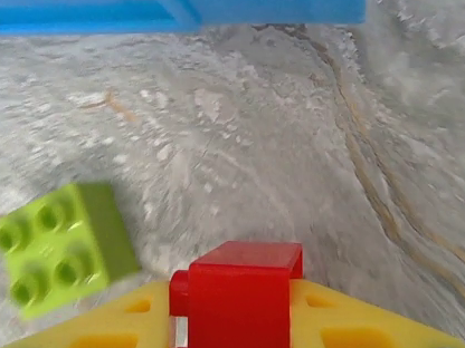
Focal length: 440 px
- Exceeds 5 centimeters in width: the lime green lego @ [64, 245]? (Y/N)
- N
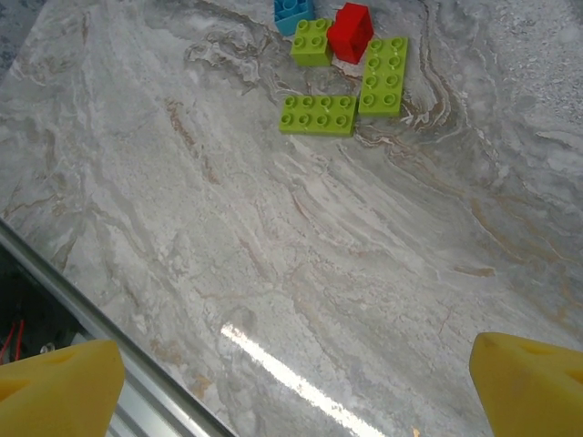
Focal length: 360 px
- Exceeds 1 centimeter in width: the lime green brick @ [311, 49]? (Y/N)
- Y
